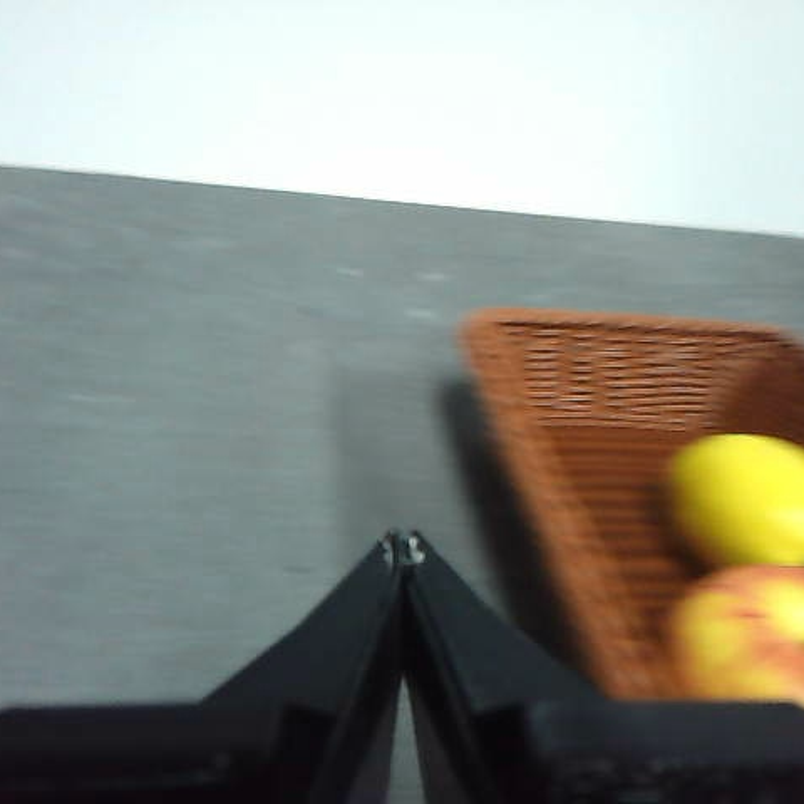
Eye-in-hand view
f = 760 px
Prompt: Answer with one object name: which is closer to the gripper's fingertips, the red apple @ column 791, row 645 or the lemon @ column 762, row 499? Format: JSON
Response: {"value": "red apple"}

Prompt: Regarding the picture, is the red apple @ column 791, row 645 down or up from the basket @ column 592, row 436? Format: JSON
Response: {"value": "down"}

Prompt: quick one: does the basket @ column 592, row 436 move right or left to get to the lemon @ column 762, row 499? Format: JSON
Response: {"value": "right"}

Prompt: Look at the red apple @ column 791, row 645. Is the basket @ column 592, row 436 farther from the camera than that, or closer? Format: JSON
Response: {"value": "farther"}

